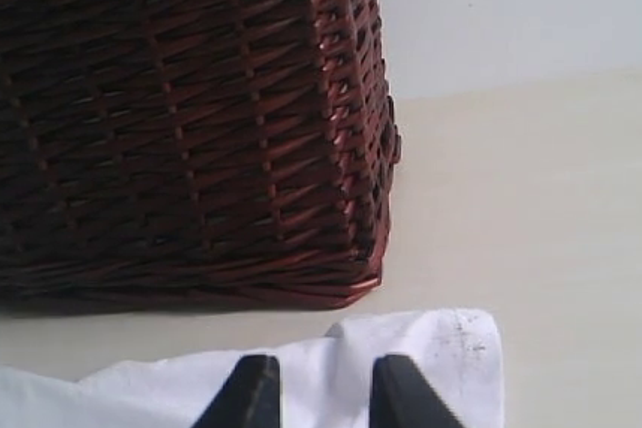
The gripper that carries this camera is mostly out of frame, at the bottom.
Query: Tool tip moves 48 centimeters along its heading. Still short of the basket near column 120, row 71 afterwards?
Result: No
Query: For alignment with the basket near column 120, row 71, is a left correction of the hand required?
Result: Yes
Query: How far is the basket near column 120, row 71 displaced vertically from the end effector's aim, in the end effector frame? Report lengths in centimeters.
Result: Up: 0.6 centimeters
